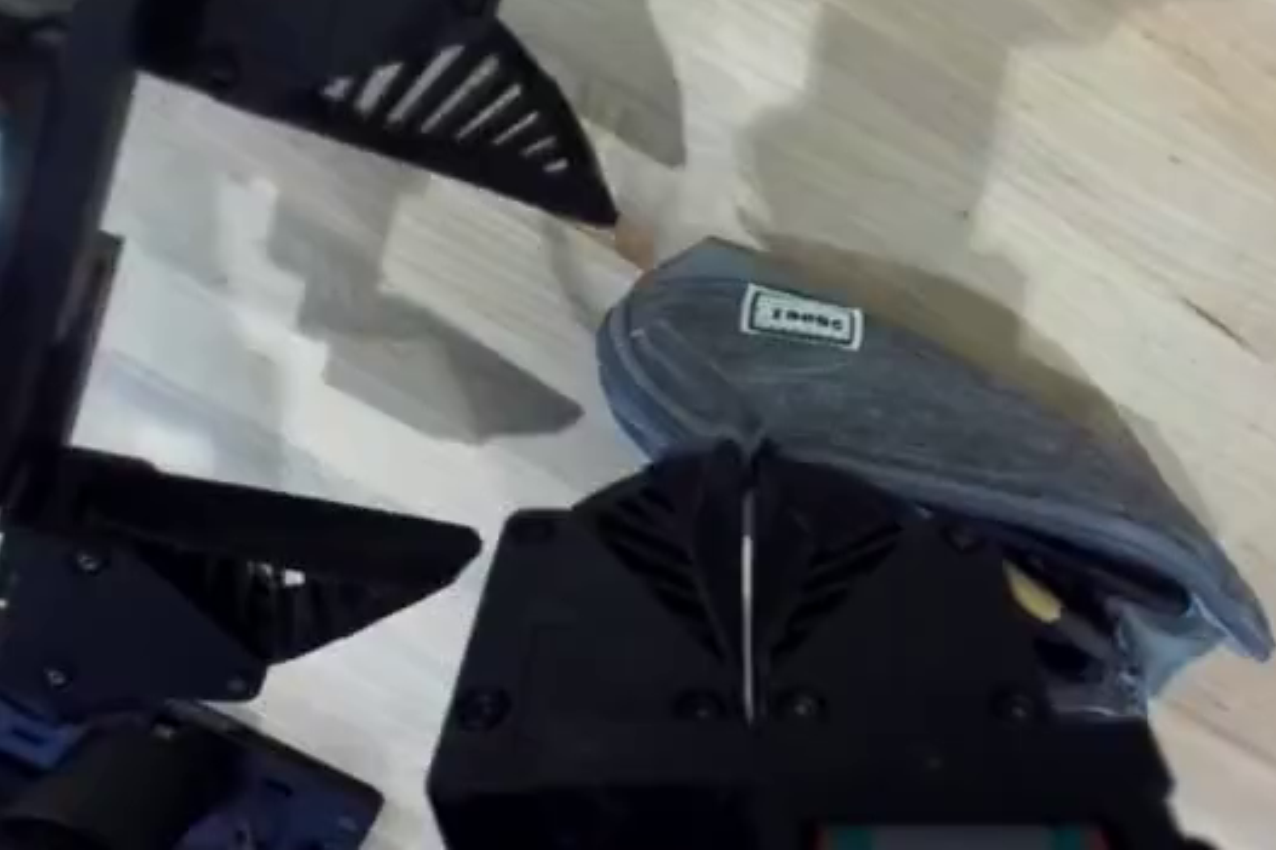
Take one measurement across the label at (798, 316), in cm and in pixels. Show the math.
Actual size ≈ 3.8 cm
Edge pixels: (742, 307), (864, 327)
Apparent size = √((864 − 742)² + (327 − 307)²) = 124 px
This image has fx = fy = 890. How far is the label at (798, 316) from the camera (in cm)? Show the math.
Depth = focal length × actual size / apparent size = 890 × 3.8 / 124 = 27.3 cm
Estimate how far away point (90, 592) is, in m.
0.185
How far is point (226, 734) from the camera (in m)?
0.403
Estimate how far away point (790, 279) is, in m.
0.298
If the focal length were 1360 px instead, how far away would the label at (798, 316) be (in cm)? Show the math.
Depth = focal length × actual size / apparent size = 1360 × 3.8 / 124 = 41.7 cm
